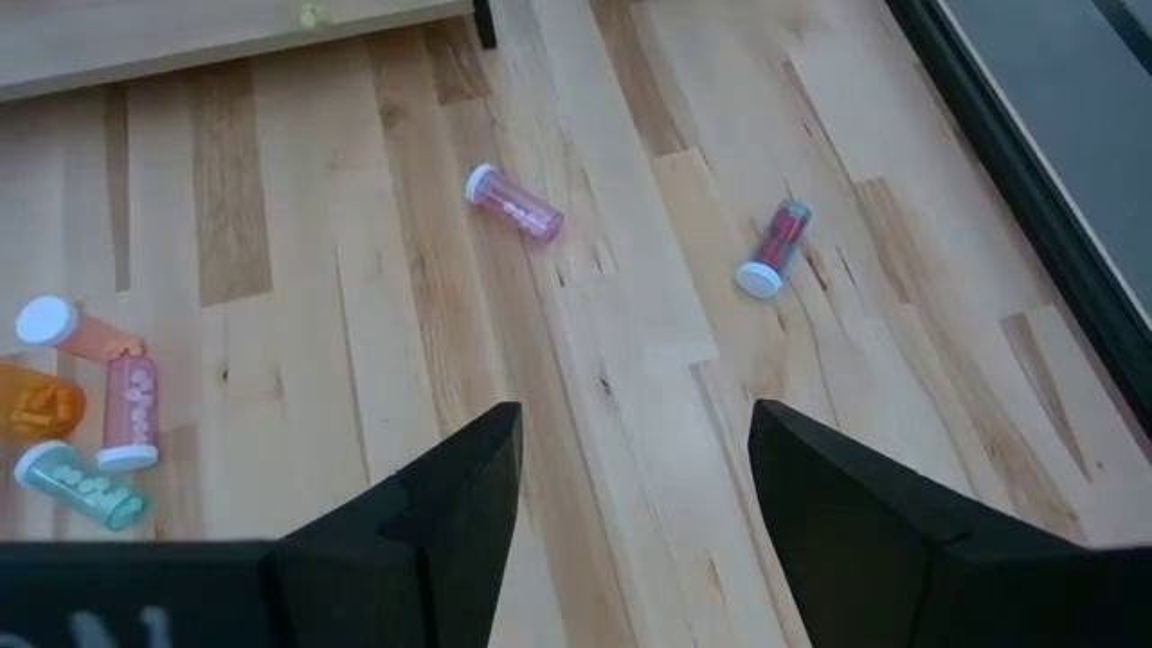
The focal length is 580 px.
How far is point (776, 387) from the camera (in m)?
0.351
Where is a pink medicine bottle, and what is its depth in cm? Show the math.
Location: (762, 270)
Edge pixels: (749, 294), (805, 208)
Size in pixels = √((805 − 749)² + (294 − 208)²) = 103 px
True size ≈ 6.8 cm
Distance from the camera = focal length × true size ÷ size in pixels = 580 × 6.8 ÷ 103 = 38.3 cm
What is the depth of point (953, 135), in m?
0.413
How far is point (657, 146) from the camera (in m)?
0.410
